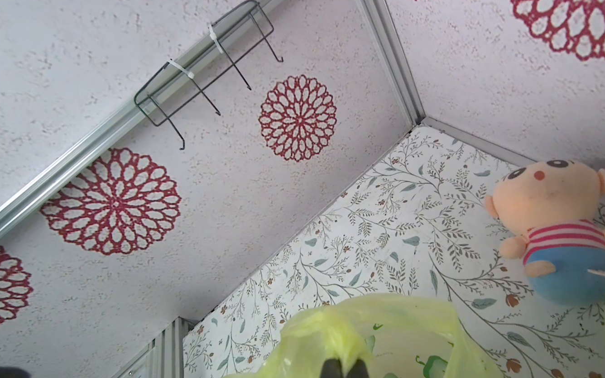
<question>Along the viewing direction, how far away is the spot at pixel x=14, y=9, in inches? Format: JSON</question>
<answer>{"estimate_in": 18.7}</answer>
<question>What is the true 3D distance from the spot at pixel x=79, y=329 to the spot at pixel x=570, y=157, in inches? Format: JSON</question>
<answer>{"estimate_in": 38.2}</answer>
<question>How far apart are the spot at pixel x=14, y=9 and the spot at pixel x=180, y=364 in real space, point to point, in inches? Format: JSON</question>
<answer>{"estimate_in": 23.9}</answer>
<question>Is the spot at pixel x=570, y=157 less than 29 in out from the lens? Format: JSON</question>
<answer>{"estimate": true}</answer>
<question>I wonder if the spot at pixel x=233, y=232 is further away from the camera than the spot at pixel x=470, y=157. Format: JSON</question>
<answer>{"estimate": true}</answer>
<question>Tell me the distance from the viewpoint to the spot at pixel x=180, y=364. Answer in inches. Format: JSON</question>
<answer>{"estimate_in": 26.0}</answer>
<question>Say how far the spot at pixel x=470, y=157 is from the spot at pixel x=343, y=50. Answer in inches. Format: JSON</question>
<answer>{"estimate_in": 12.8}</answer>
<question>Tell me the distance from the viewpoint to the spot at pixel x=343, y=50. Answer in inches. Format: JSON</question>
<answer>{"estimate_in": 24.9}</answer>
